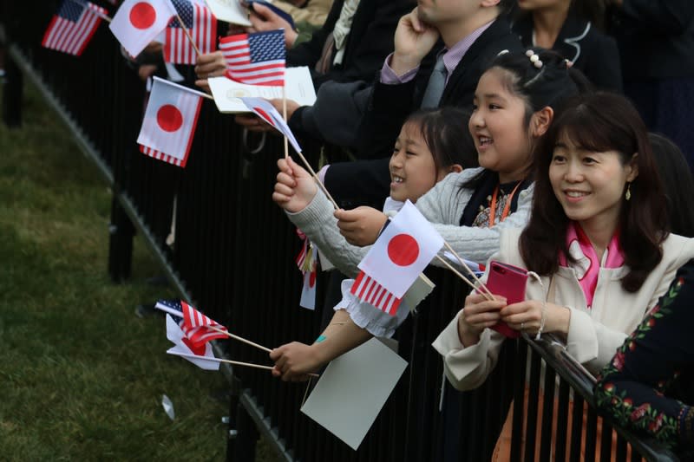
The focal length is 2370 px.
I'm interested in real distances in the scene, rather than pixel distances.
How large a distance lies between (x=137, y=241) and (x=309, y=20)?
4095 millimetres

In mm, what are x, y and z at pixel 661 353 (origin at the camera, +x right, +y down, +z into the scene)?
(666, 259, 5024)

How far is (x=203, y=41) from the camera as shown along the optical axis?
975 centimetres

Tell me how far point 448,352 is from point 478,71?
1962 millimetres

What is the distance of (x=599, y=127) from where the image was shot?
5.74m

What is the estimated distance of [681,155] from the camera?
6445 millimetres

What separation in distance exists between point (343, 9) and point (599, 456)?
4.45 metres

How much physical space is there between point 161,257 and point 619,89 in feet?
8.69

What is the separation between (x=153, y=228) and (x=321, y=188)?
4979 millimetres

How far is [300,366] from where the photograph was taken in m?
6.99

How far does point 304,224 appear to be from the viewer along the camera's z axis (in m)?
6.90

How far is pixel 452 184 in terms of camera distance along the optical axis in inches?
265

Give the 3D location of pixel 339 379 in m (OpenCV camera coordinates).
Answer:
(-0.02, 0.43, 6.95)

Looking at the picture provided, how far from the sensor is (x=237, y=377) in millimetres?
9127

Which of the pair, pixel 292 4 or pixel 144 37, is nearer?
pixel 144 37

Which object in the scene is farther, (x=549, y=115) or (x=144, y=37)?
(x=144, y=37)

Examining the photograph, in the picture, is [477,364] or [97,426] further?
[97,426]

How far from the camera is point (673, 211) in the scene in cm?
634

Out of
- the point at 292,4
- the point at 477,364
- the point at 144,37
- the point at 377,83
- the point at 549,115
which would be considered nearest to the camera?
the point at 477,364

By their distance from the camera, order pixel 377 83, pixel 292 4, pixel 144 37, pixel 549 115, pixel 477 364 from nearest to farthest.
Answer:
1. pixel 477 364
2. pixel 549 115
3. pixel 377 83
4. pixel 144 37
5. pixel 292 4

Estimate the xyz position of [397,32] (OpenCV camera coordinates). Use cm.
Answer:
(17, -65, 773)

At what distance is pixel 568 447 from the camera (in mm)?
5323

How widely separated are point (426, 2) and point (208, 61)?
5.60 ft
